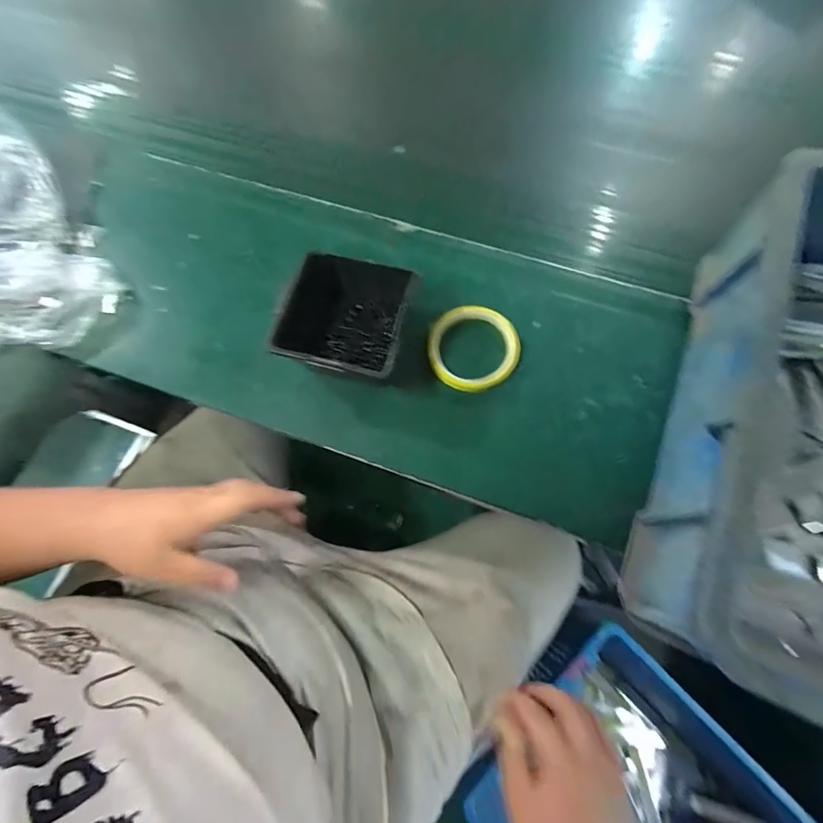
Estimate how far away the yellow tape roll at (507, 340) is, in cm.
40.7
